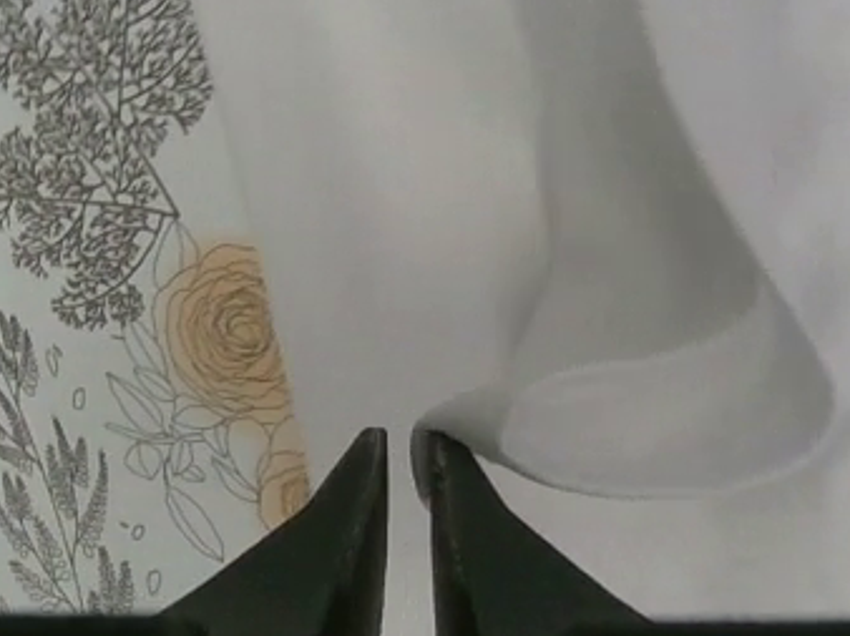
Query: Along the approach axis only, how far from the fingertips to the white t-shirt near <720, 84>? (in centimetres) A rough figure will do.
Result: 6 cm.
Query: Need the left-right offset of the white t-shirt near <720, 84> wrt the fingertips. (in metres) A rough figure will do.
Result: 0.05 m right.
